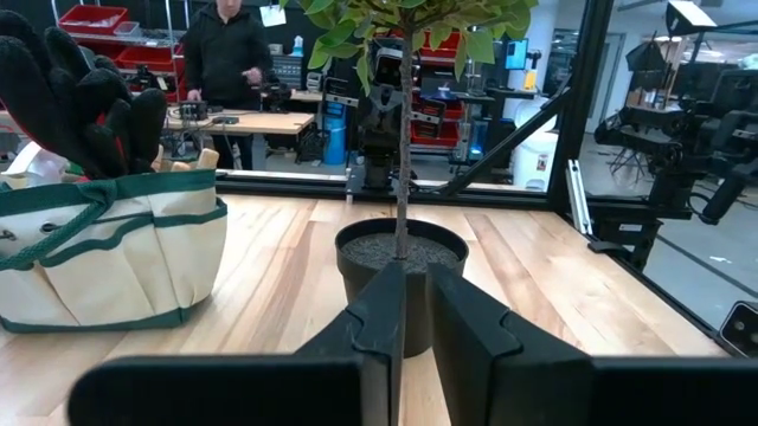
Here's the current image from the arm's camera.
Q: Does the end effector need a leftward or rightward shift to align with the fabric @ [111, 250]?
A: left
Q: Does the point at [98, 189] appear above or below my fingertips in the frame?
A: above
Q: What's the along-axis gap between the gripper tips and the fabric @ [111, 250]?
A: ~7.2 inches
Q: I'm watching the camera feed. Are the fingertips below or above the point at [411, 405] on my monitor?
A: above
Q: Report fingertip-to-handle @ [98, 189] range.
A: ~12.2 inches
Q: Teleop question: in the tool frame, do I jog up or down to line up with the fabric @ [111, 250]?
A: down
